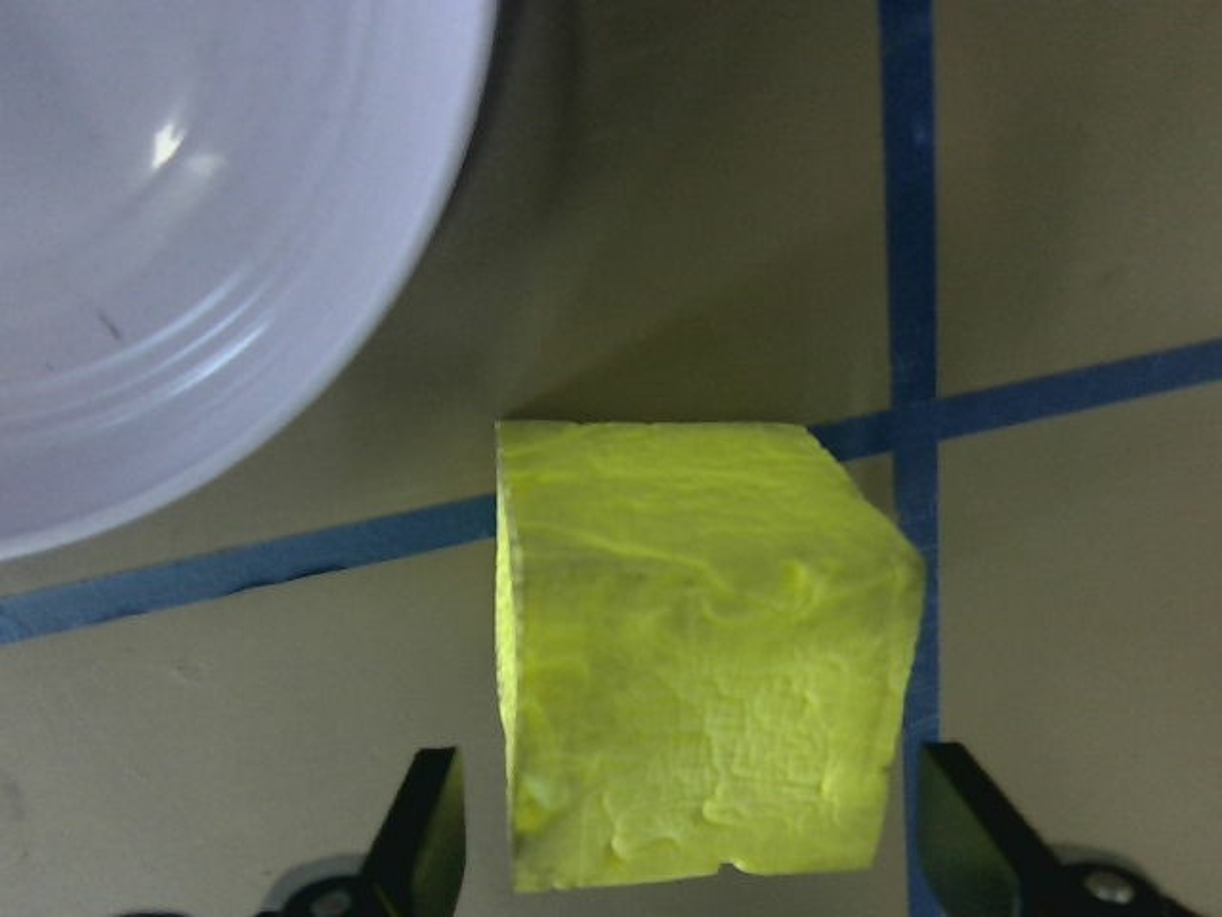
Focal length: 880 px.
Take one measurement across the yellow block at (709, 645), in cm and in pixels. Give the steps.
Actual size ≈ 8.1 cm
Endpoints: (709, 423), (709, 874)
Size in the image = 874 − 423 = 451 px
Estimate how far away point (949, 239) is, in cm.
17.0
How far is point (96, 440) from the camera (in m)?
0.15
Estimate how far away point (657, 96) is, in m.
0.15
